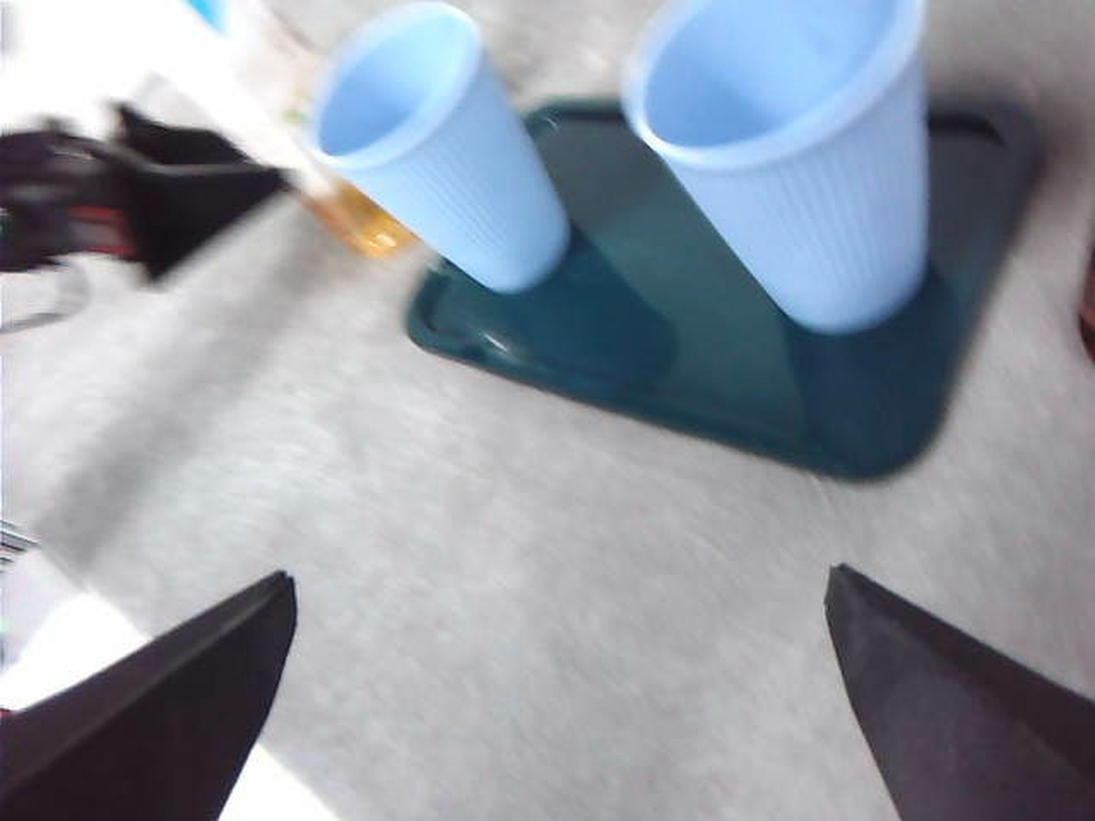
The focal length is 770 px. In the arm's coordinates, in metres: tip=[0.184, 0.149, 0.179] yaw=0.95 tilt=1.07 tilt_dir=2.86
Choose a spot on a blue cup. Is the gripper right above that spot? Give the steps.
Blue cup: pixel (420, 166)
Spot straight below the gripper: (825, 763)
Error right in the image ~ -0.091 m
Error up in the image ~ 0.209 m
Image right, in the arm's axes = (cos(yaw), sin(yaw)) = (cos(0.95), sin(0.95)) = (0.582, 0.813)
Image up, in the arm's axes = (-sin(yaw), cos(yaw)) = (-0.813, 0.582)
Move = error right * image right + error up * image up = -0.091 * (0.582, 0.813) + 0.209 * (-0.813, 0.582) = (-0.223, 0.048) m
Goal = tip + move = (0.184, 0.149) + (-0.223, 0.048) = (-0.039, 0.197) m
Distance to move = sqrt((-0.223)**2 + 0.048**2) = 0.228 m
Lined up (within 0.02 m)? 0.228 >= 0.02, so no
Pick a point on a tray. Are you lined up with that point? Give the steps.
Tray: pixel (652, 325)
Spot straight below the gripper: (825, 763)
Error right in the image ~ -0.037 m
Error up in the image ~ 0.176 m
Image right, in the arm's axes = (cos(yaw), sin(yaw)) = (cos(0.95), sin(0.95)) = (0.582, 0.813)
Image up, in the arm's axes = (-sin(yaw), cos(yaw)) = (-0.813, 0.582)
Move = error right * image right + error up * image up = -0.037 * (0.582, 0.813) + 0.176 * (-0.813, 0.582) = (-0.165, 0.072) m
Goal = tip + move = (0.184, 0.149) + (-0.165, 0.072) = (0.019, 0.221) m
Distance to move = sqrt((-0.165)**2 + 0.072**2) = 0.180 m
Lined up (within 0.02 m)? 0.180 >= 0.02, so no
